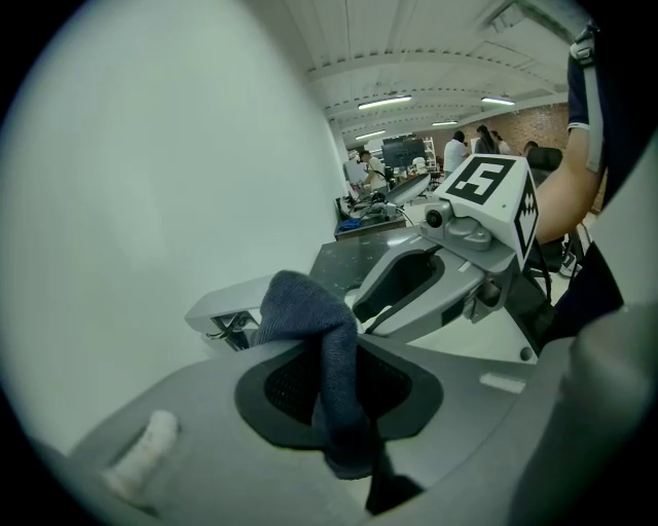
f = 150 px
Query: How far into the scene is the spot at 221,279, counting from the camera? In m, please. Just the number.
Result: 0.193
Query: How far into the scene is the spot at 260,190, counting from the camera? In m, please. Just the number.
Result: 0.323
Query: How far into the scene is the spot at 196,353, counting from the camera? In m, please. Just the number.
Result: 0.129
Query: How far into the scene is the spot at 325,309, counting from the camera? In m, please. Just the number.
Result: 0.091
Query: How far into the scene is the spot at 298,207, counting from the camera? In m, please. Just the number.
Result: 0.527
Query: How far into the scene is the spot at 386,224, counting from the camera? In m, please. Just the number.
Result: 0.908
